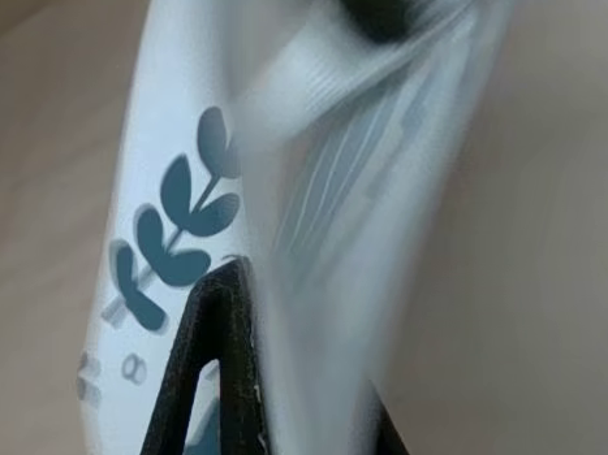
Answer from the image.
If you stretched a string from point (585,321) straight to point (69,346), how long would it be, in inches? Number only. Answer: 6.2
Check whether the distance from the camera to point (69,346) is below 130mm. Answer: No.
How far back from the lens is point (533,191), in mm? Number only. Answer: 191
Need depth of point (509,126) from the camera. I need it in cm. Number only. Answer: 20.3
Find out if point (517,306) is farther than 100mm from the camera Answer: Yes.
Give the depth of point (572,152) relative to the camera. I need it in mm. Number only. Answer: 191
